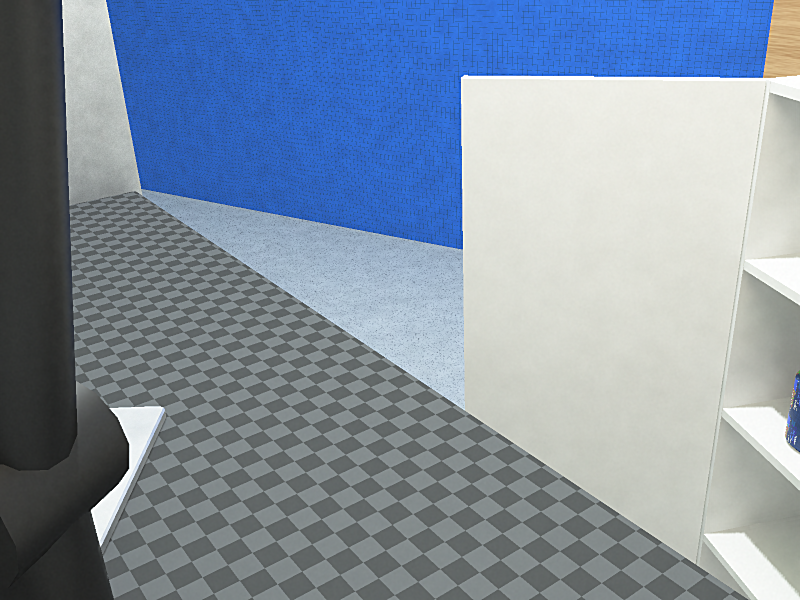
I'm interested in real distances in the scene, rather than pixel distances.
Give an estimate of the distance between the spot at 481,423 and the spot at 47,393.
48.3 cm

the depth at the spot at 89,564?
46.6 cm

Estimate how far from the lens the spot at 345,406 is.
84.2 cm

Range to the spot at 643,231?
104.3 cm

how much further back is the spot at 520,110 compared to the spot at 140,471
26.9 cm

